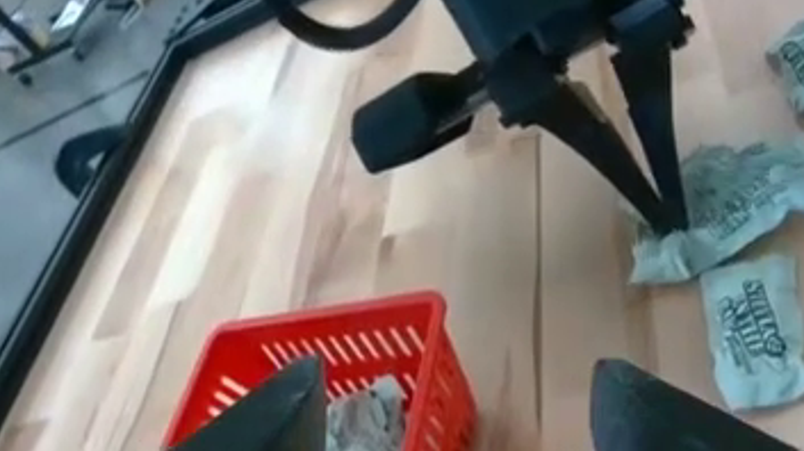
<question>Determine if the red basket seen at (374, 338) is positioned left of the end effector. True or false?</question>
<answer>true</answer>
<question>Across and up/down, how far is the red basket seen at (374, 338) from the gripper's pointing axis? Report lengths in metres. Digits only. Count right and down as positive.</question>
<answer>[-0.018, 0.066]</answer>
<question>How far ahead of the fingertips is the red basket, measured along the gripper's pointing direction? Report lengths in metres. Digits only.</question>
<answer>0.154</answer>
